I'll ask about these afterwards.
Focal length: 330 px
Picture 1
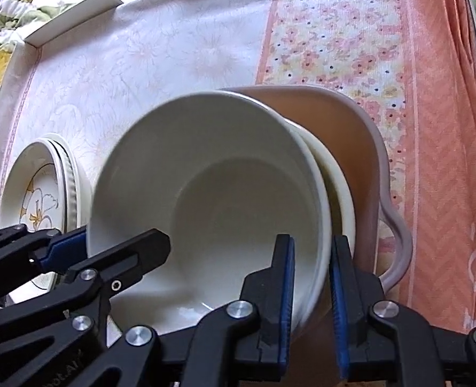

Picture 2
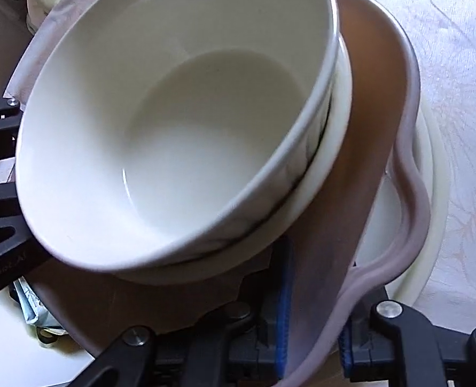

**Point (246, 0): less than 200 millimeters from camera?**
Yep.

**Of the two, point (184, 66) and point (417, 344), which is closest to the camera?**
point (417, 344)

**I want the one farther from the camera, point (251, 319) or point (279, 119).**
point (279, 119)

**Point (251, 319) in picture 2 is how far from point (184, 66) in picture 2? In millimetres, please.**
105

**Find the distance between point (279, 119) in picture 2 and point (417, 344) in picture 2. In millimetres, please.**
82

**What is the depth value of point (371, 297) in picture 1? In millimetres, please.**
80

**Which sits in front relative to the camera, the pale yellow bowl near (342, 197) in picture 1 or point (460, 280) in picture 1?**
pale yellow bowl near (342, 197) in picture 1

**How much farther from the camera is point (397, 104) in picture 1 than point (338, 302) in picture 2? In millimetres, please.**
98

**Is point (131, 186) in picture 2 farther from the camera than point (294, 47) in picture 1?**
Nope.

